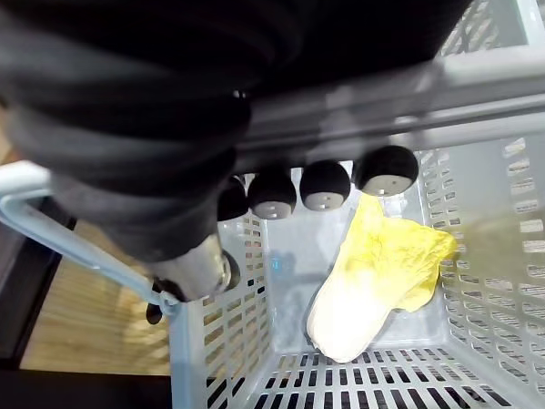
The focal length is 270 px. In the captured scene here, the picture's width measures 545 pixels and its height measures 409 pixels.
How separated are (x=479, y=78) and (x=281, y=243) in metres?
0.290

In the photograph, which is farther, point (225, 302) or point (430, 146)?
point (225, 302)

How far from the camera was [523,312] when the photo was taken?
0.198 m

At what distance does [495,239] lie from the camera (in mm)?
219

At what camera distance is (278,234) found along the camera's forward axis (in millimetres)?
343

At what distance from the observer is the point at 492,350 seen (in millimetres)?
231

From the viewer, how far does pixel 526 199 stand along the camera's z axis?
0.607 feet

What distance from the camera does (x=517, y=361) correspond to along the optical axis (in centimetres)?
20.5

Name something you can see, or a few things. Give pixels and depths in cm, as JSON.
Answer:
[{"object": "basket", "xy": [493, 286], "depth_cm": 22.6}]

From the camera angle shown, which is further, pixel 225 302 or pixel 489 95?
pixel 225 302

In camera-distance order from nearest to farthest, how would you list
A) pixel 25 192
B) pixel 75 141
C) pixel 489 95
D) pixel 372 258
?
pixel 75 141
pixel 489 95
pixel 25 192
pixel 372 258

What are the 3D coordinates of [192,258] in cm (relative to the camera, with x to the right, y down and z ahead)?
(-2.2, 1.5, 7.6)

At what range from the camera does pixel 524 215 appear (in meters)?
0.189

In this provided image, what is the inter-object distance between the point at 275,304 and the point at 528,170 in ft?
0.887

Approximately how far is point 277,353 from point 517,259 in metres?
0.252

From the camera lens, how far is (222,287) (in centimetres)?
10.1

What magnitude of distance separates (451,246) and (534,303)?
0.082 metres

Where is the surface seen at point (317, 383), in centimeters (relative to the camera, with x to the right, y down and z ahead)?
(4.3, 17.2, 26.0)
